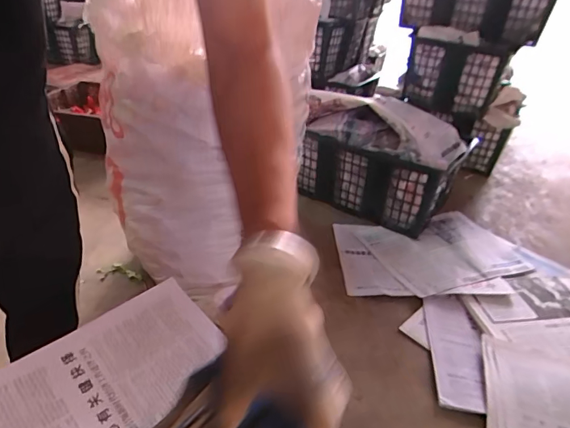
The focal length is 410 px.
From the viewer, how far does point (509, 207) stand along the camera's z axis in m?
1.337

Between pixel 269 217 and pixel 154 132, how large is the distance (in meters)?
0.430

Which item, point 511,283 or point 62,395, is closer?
point 62,395

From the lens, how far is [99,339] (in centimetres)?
44.4

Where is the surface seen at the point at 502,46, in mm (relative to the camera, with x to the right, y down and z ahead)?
(631, -485, 1230)

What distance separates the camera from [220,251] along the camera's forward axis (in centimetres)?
76.6

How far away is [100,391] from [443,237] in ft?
3.002

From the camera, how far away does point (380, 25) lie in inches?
78.56

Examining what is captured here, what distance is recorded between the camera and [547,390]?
2.288 ft

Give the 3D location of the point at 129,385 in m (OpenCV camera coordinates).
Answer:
(-0.162, 0.177, 0.423)

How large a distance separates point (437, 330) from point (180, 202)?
21.34 inches

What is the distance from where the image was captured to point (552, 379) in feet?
2.358

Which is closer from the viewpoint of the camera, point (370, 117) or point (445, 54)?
point (370, 117)

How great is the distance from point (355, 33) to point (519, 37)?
0.569 metres

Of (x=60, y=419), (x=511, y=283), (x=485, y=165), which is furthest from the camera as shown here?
(x=485, y=165)

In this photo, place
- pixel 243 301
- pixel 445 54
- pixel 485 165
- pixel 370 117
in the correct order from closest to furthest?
pixel 243 301 < pixel 370 117 < pixel 445 54 < pixel 485 165

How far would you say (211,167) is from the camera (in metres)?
0.677

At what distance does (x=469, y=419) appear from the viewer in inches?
26.03

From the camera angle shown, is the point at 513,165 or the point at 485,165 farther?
the point at 513,165

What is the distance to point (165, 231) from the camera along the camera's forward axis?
720 mm

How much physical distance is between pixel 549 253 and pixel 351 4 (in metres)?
0.972

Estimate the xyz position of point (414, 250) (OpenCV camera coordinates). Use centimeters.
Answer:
(32.2, 9.1, 104.3)

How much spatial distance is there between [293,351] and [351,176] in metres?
0.887
